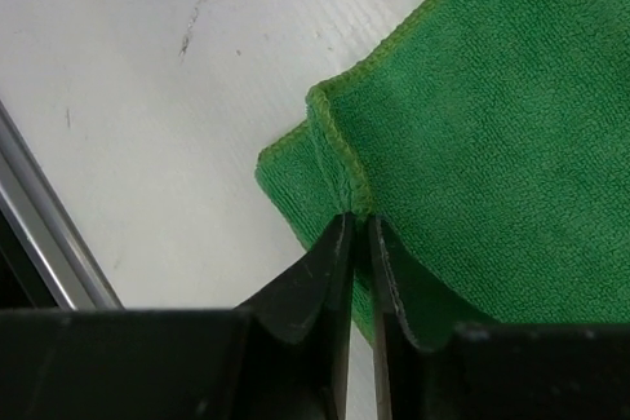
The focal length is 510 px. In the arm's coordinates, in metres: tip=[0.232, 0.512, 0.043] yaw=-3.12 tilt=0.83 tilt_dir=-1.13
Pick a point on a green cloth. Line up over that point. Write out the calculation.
Green cloth: at (553, 131)
Going straight down, the gripper lands at: (373, 218)
Gap right in the image ≈ 0.051 m
Gap up in the image ≈ 0.028 m
Image right, in the arm's axes = (cos(yaw), sin(yaw)) = (cos(-3.12), sin(-3.12)) = (-1.000, -0.022)
Image up, in the arm's axes = (-sin(yaw), cos(yaw)) = (0.022, -1.000)
Move = gap right × image right + gap up × image up = 0.051 × (-1.000, -0.022) + 0.028 × (0.022, -1.000) = (-0.050, -0.029) m
Goal = tip + move = (0.232, 0.512) + (-0.050, -0.029) = (0.182, 0.483) m
Distance to move = √((-0.050)² + (-0.029)²) = 0.058 m
Lined up before moving (within 0.02 m)? 0.058 ≥ 0.02, so no
